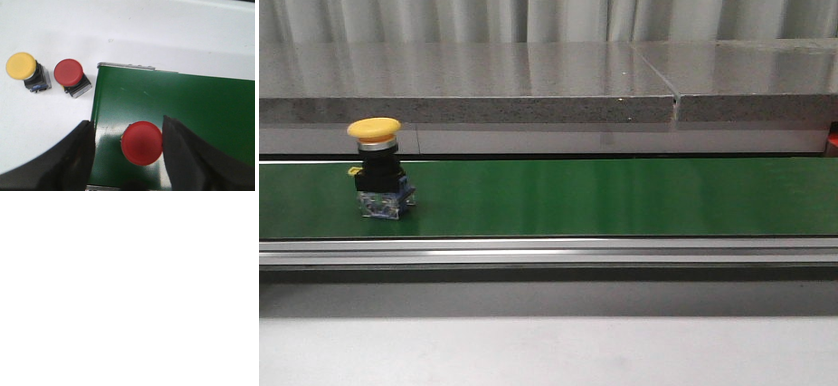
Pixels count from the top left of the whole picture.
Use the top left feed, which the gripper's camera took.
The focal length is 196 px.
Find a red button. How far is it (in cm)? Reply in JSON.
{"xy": [142, 144], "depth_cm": 14.0}
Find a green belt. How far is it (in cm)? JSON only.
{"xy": [199, 107], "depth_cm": 26.0}
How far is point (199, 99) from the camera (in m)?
0.26
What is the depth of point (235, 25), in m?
0.37
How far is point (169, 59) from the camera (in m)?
0.35
